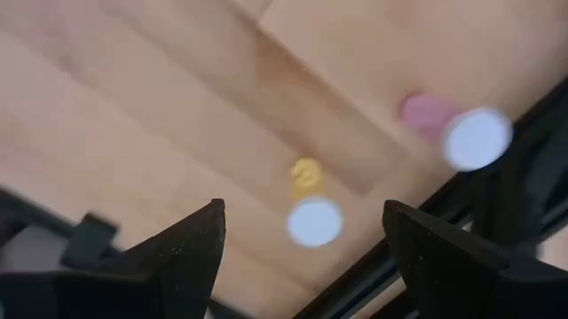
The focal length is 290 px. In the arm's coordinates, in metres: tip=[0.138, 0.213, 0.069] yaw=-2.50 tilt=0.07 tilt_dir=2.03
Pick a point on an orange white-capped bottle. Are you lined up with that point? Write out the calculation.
Orange white-capped bottle: pixel (312, 213)
Spot straight below the gripper: (300, 133)
Gap right in the image: about 0.004 m
Gap up in the image: about -0.017 m
Image right, in the arm's axes = (cos(yaw), sin(yaw)) = (cos(-2.50), sin(-2.50)) = (-0.801, -0.598)
Image up, in the arm's axes = (-sin(yaw), cos(yaw)) = (0.598, -0.801)
Move = gap right * image right + gap up * image up = 0.004 * (-0.801, -0.598) + (-0.017) * (0.598, -0.801) = (-0.013, 0.011) m
Target = tip + move = (0.138, 0.213) + (-0.013, 0.011) = (0.125, 0.224) m
Distance to move = sqrt((-0.013)^2 + 0.011^2) = 0.017 m
Lined up (within 0.02 m)? 0.017 < 0.02, so yes
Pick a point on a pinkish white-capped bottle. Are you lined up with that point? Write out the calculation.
Pinkish white-capped bottle: pixel (469, 133)
Spot straight below the gripper: (300, 133)
Gap right in the image: about 0.068 m
Gap up in the image: about 0.023 m
Image right, in the arm's axes = (cos(yaw), sin(yaw)) = (cos(-2.50), sin(-2.50)) = (-0.801, -0.598)
Image up, in the arm's axes = (-sin(yaw), cos(yaw)) = (0.598, -0.801)
Move = gap right * image right + gap up * image up = 0.068 * (-0.801, -0.598) + 0.023 * (0.598, -0.801) = (-0.041, -0.059) m
Target = tip + move = (0.138, 0.213) + (-0.041, -0.059) = (0.097, 0.154) m
Distance to move = sqrt((-0.041)^2 + (-0.059)^2) = 0.072 m
Lined up (within 0.02 m)? 0.072 >= 0.02, so no
